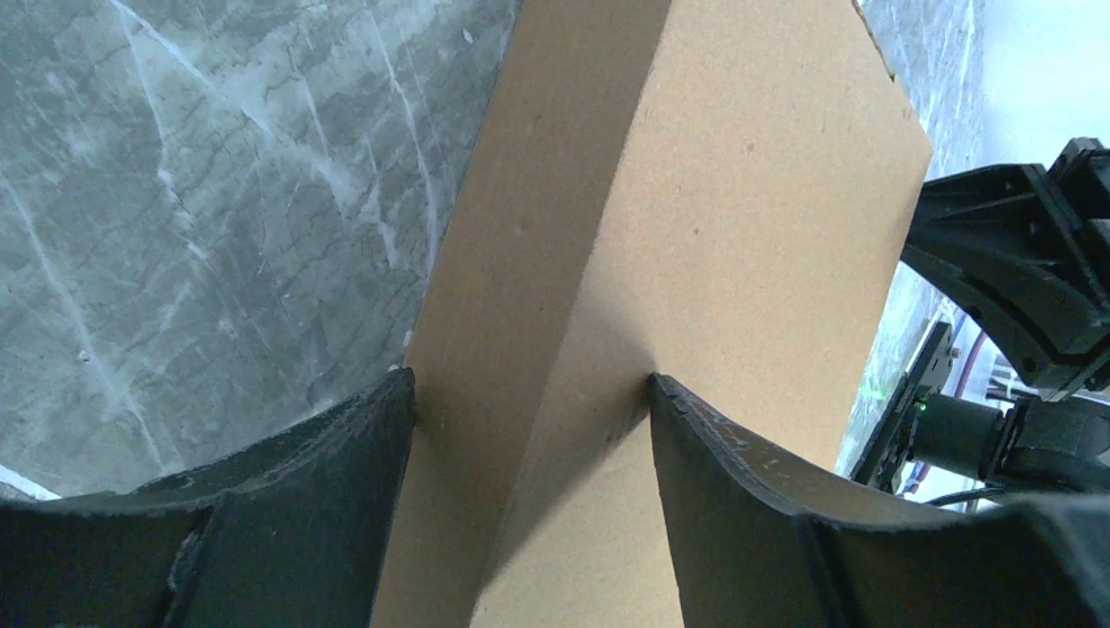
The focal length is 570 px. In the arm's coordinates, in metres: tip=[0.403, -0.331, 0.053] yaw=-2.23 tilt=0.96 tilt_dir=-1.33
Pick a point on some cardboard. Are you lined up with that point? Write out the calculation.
Cardboard: pixel (680, 223)
Going straight down, the gripper lands at: (530, 383)
Offset right in the image ~ 0.023 m
Offset up in the image ~ 0.042 m
Image right, in the arm's axes = (cos(yaw), sin(yaw)) = (cos(-2.23), sin(-2.23)) = (-0.612, -0.790)
Image up, in the arm's axes = (-sin(yaw), cos(yaw)) = (0.790, -0.612)
Move = offset right * image right + offset up * image up = 0.023 * (-0.612, -0.790) + 0.042 * (0.790, -0.612) = (0.019, -0.044) m
New position = tip + move = (0.403, -0.331) + (0.019, -0.044) = (0.422, -0.375) m
Length of the move = sqrt(0.019**2 + (-0.044)**2) = 0.048 m
Lined up (within 0.02 m)? 0.048 >= 0.02, so no
